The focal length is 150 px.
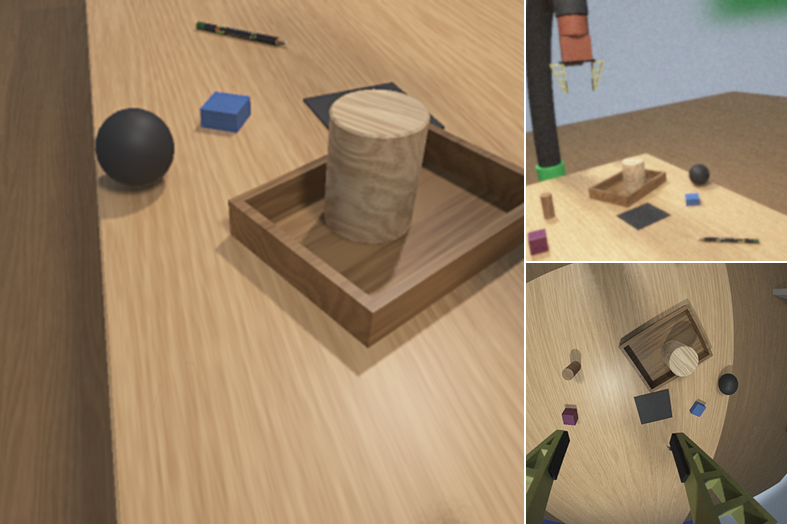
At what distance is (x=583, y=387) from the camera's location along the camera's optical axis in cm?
35.1

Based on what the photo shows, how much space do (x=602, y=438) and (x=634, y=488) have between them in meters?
0.347

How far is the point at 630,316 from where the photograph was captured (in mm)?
298

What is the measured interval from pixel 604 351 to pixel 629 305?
0.119m

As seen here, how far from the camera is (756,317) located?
1.055 meters

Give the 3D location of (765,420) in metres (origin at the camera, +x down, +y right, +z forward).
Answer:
(0.336, 1.456, 1.664)

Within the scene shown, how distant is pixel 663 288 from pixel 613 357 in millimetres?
195

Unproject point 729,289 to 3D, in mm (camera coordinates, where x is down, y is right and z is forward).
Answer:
(-253, 200, 300)

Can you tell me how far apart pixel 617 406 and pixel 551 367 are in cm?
20.1

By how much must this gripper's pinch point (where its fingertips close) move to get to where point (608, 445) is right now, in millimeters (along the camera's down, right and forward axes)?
(142, -128, 369)

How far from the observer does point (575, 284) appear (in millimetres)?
239

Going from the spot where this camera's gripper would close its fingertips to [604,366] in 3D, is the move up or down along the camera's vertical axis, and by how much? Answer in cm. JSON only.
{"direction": "up", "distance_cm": 9.0}

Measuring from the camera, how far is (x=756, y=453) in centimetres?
200.6

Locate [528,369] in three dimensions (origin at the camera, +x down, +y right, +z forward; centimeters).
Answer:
(-6.5, -32.9, 29.7)

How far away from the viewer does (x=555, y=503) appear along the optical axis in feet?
2.185

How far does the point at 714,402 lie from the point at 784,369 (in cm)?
166.6

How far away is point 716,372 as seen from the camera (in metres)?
0.395

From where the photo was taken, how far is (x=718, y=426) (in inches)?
19.36

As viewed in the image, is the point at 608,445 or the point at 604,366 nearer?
the point at 604,366

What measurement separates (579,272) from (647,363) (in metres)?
0.262

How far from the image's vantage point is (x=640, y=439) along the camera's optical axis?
45.8 cm
